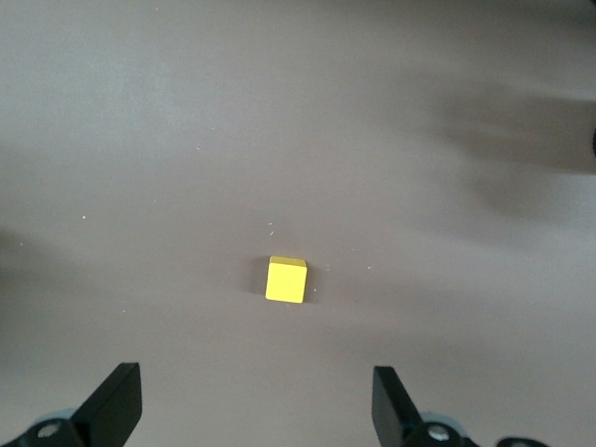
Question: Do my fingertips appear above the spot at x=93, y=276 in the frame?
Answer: No.

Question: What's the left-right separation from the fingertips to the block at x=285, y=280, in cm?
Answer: Approximately 1.3 cm to the right.

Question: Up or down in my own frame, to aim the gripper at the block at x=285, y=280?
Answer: The gripper should go down.

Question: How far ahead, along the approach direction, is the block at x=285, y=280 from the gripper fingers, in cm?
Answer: About 35.9 cm, forward only.

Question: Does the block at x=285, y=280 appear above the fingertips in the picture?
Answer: Yes.

